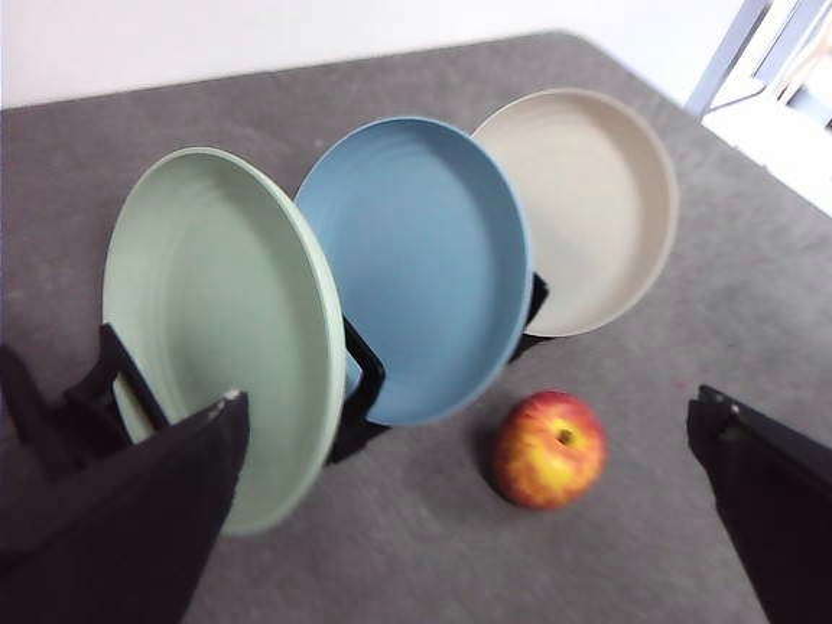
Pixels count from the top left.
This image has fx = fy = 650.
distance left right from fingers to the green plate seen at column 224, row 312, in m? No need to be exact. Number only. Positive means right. -0.14
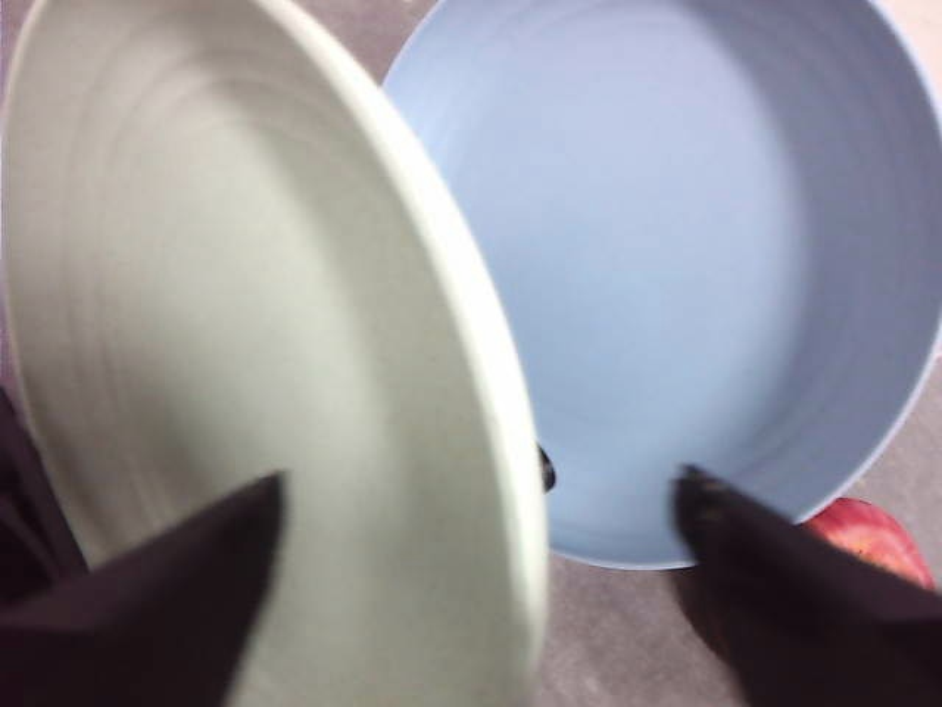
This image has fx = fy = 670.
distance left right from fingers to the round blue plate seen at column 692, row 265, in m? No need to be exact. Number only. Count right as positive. 0.07
